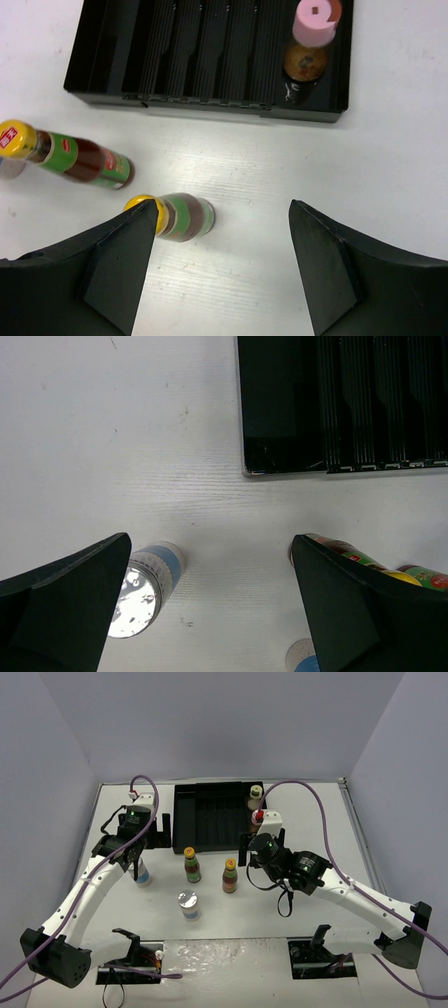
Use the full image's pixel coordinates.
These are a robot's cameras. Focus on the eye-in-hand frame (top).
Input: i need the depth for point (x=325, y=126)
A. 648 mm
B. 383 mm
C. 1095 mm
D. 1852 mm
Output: B.
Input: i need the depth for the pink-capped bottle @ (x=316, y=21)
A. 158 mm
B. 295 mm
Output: B.
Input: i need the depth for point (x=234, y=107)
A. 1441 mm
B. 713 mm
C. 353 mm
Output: C.
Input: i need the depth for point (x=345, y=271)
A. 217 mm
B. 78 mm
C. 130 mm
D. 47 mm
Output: B.
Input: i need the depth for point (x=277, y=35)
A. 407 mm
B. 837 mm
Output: A.
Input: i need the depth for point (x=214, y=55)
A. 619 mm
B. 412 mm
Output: B.
